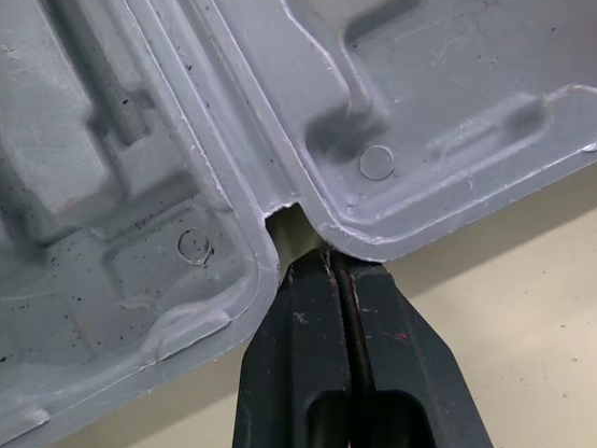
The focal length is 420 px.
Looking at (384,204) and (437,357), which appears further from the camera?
(384,204)

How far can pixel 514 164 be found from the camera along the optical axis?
0.261ft

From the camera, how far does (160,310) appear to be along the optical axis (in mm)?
91

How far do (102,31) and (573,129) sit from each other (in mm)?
97

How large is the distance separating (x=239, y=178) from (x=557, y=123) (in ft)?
0.201

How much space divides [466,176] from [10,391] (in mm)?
109

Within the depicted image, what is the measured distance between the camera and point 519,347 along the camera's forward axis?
0.096 metres

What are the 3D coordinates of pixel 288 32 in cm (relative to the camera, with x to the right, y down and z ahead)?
(-0.2, -4.0, 8.9)

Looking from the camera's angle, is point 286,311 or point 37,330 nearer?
point 286,311

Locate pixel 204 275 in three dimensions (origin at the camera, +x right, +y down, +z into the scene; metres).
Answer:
(-0.020, 0.011, 0.092)

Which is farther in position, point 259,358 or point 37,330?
point 37,330

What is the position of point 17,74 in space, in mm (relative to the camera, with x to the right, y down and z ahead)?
(-62, -33, 91)

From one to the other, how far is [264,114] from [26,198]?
5.7cm

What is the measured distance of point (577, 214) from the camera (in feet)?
0.308

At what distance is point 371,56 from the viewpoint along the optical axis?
0.312ft

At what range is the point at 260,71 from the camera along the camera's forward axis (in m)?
0.087

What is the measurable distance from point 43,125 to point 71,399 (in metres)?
0.057

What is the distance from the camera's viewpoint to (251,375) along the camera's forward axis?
0.205 ft

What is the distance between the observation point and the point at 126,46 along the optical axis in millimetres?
88

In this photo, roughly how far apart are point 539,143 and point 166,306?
0.269 feet

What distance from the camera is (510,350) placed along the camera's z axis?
9.6cm
